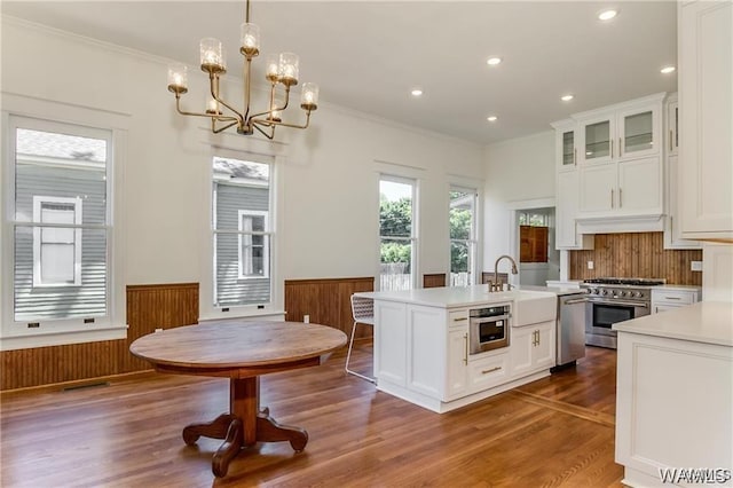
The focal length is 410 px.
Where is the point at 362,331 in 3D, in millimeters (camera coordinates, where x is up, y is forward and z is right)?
(-1216, 5711, -56)

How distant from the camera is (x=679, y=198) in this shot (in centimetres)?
237

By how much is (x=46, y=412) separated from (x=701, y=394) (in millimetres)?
4117

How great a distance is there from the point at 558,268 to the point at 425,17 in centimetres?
592

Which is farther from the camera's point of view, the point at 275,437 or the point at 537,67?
the point at 537,67

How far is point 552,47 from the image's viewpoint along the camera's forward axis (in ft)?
12.3

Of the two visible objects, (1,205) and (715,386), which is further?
(1,205)

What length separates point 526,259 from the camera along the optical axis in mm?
7258

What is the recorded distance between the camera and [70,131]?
12.2 ft

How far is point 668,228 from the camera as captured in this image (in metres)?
4.98

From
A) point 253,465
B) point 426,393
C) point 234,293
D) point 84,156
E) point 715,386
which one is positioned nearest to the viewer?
point 715,386

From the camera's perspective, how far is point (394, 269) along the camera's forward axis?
618 cm

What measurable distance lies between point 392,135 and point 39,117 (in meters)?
4.10

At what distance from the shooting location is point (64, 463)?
2.32 m

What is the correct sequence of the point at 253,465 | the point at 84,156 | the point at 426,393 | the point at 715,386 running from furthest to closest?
the point at 84,156 > the point at 426,393 > the point at 253,465 > the point at 715,386

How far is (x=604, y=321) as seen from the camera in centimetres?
536

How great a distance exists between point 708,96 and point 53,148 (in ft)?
15.9

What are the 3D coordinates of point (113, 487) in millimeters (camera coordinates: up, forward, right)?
(-1238, 2092, -1284)

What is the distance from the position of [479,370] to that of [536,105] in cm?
366

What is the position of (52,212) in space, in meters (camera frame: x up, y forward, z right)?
(0.28, 3.65, -2.79)

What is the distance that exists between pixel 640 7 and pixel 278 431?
13.0 feet

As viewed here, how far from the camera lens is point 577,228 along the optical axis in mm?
5766
